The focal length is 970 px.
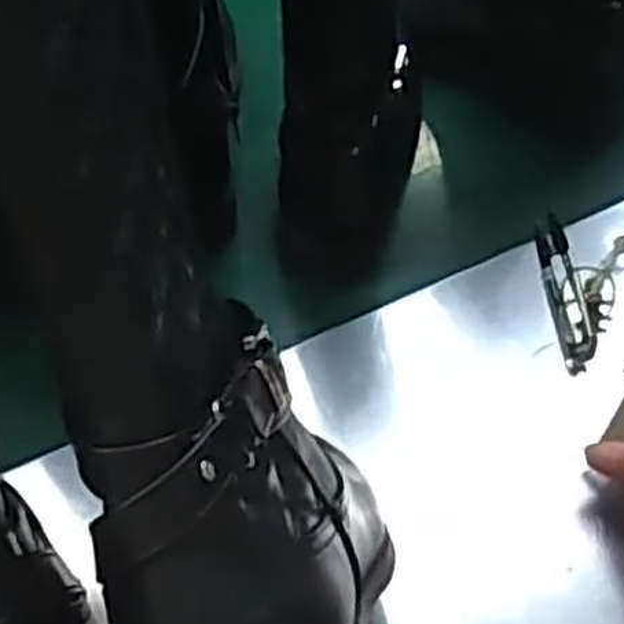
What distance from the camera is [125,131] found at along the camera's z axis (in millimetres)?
254

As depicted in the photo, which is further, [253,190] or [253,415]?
[253,190]

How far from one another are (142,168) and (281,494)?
10.0 centimetres

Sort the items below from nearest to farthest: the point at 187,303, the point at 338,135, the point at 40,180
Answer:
the point at 40,180 → the point at 187,303 → the point at 338,135

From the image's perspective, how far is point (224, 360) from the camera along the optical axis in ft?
0.920

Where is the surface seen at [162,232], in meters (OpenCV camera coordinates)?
(-0.040, -0.021, 0.265)

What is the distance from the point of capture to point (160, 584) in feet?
0.785

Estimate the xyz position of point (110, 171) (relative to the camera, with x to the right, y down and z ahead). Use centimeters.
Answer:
(-4.9, -3.4, 24.4)

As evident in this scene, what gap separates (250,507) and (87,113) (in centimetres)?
10.9

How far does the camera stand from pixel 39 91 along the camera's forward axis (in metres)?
0.217

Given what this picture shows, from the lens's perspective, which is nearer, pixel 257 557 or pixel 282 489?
pixel 257 557

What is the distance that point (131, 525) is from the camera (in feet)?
0.778

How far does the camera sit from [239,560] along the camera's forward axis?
9.68 inches

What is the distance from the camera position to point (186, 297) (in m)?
0.273

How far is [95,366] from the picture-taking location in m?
0.233

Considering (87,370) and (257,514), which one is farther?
(257,514)

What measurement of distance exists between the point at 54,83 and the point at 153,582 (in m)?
0.120

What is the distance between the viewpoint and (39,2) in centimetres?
21.6

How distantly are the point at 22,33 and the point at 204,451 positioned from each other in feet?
0.337

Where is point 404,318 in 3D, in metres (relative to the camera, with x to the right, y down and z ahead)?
(0.089, 0.007, 0.928)

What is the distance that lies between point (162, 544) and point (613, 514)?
29.9cm

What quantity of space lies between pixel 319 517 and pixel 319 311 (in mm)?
326

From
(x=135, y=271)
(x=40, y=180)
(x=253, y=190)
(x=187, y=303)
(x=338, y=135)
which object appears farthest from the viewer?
(x=253, y=190)
